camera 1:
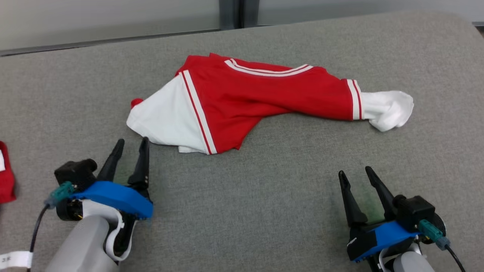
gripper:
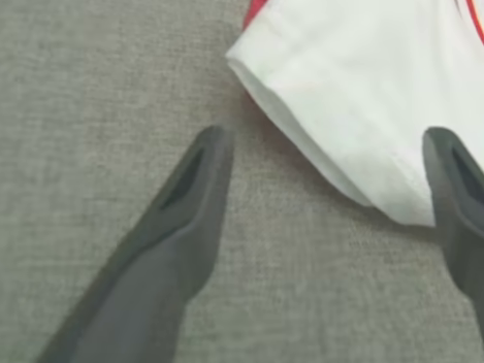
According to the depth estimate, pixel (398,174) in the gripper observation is five inches from the camera.
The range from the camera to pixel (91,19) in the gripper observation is seven inches.
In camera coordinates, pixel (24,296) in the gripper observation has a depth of five inches.
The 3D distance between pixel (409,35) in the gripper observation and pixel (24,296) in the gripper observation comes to five inches.
